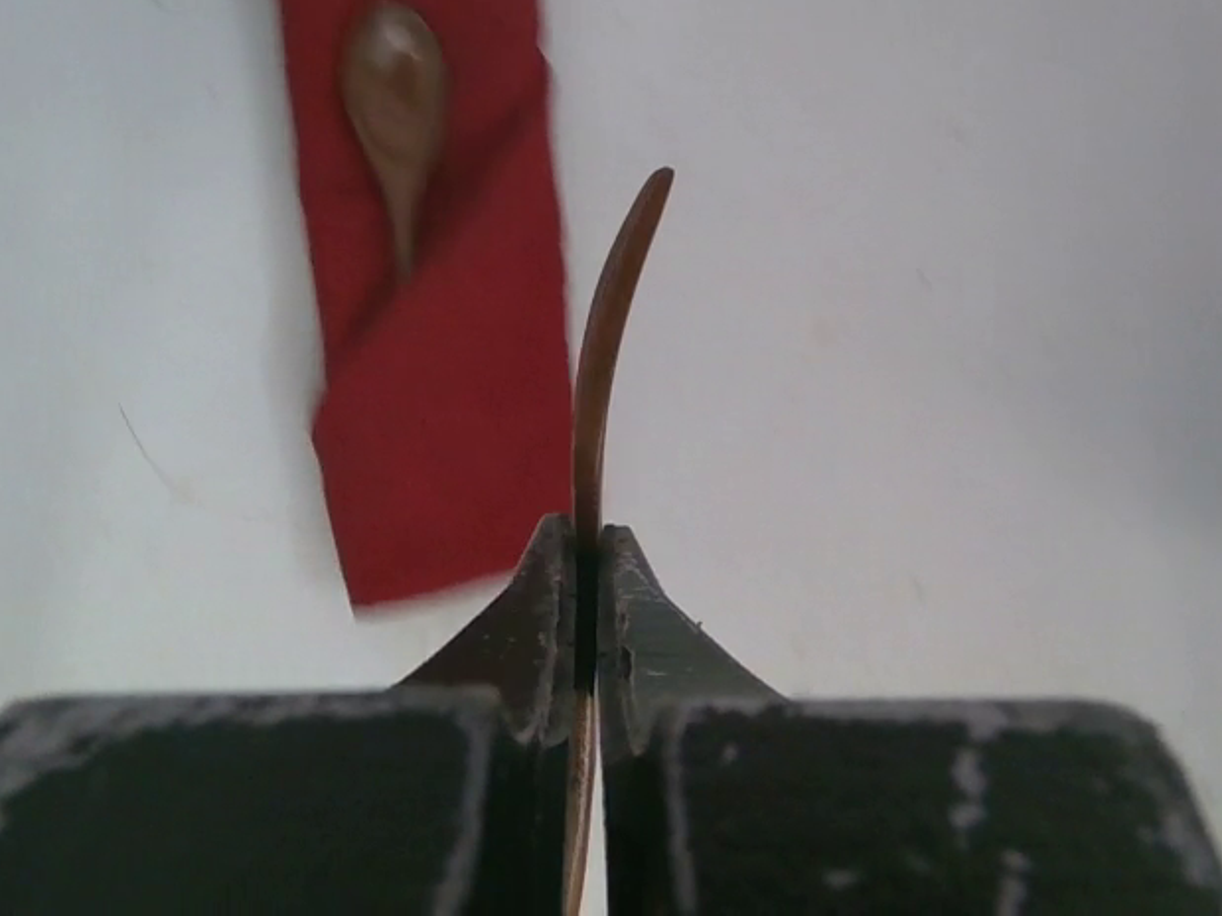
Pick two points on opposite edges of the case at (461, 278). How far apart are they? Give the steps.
Physical size ≈ 8.4 cm
Edges: (316, 290), (564, 270)
Apparent size = √((564 - 316)² + (290 - 270)²) = 249 px
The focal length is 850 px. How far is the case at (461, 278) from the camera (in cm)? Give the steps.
Depth = focal length · physical size / apparent size = 850 · 8.4 / 249 = 28.7 cm
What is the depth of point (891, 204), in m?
0.370
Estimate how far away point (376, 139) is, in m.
0.275
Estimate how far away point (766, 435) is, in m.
0.347
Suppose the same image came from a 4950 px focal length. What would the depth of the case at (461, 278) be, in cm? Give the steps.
Depth = focal length · physical size / apparent size = 4950 · 8.4 / 249 = 167.0 cm
